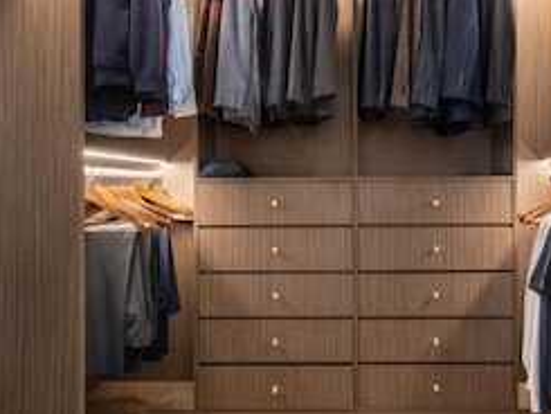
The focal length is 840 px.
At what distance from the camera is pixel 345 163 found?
395 centimetres

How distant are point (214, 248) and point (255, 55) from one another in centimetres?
83

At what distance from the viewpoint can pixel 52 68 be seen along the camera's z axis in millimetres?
2605

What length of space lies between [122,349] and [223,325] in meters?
0.63

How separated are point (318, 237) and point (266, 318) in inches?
16.0

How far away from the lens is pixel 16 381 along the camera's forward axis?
104 inches

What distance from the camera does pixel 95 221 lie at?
3260 millimetres

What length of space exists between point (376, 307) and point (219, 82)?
3.77 ft

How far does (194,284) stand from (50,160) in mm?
1197

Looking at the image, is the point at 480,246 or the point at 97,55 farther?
the point at 480,246

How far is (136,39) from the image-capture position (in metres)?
2.81

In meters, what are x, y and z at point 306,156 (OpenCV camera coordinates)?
(0.15, -0.24, 3.96)

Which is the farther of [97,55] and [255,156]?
[255,156]

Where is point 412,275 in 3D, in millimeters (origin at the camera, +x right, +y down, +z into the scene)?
(582, 289, 3533)

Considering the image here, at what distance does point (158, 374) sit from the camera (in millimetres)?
4096

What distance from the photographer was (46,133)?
261 cm

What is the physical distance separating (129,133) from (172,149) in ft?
2.94

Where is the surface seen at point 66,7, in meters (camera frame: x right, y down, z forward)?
(-0.64, -0.61, 2.60)

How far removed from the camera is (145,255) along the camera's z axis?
3.15 metres

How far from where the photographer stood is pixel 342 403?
11.6ft
